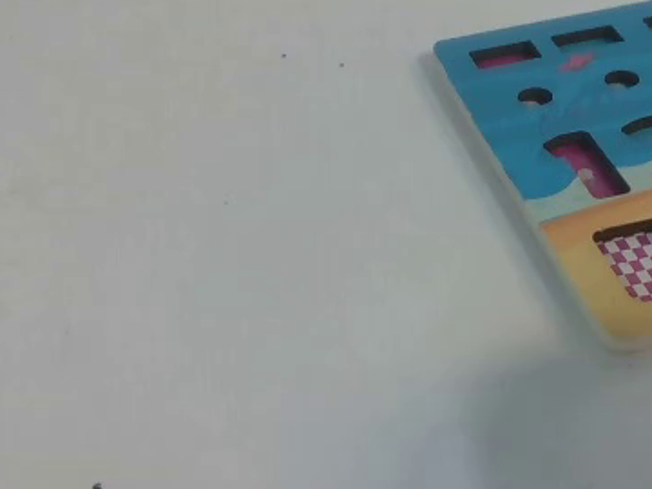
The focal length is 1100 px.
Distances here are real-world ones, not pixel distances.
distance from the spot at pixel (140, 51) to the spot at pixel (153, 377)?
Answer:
19.3 centimetres
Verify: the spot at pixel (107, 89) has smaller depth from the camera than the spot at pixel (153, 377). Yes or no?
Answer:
no
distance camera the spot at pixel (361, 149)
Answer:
38.9 centimetres
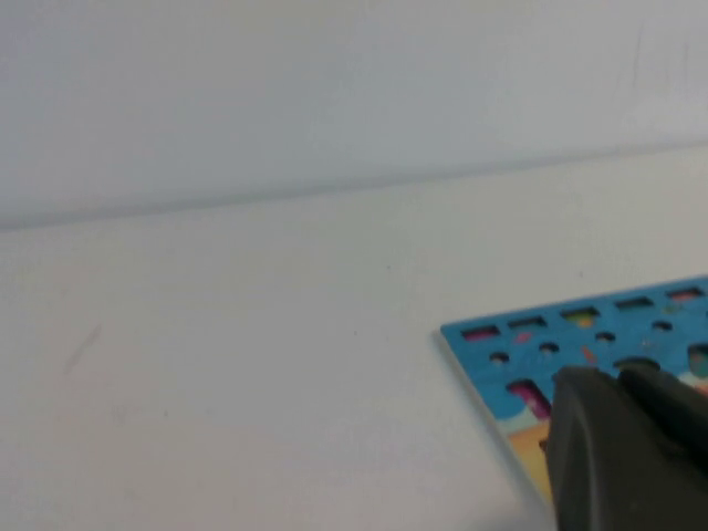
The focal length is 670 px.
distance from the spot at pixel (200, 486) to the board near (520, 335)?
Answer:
22.4 centimetres
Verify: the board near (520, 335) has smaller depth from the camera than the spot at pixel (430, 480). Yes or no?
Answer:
no
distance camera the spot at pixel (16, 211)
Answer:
66.9 centimetres
